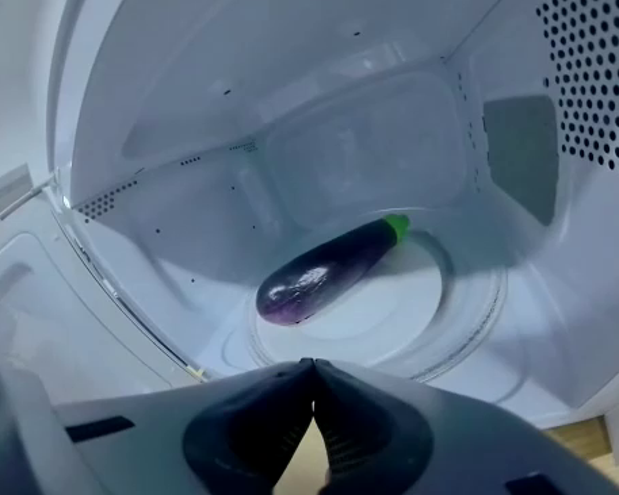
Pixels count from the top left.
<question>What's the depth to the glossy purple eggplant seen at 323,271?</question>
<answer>approx. 159 millimeters</answer>
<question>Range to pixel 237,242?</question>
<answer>approx. 270 millimeters</answer>
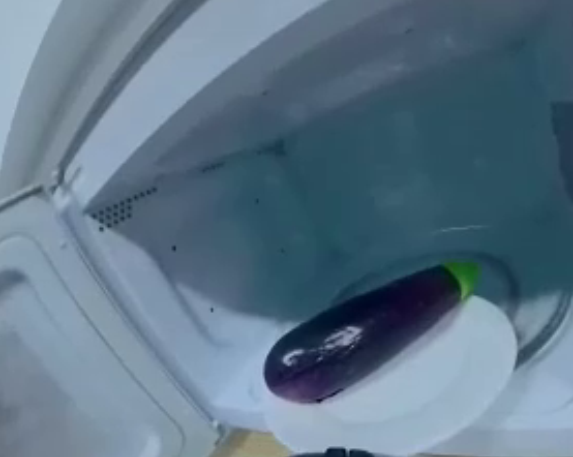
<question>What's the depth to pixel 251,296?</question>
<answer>approx. 322 millimeters</answer>
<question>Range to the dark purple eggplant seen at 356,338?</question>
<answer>approx. 160 millimeters</answer>
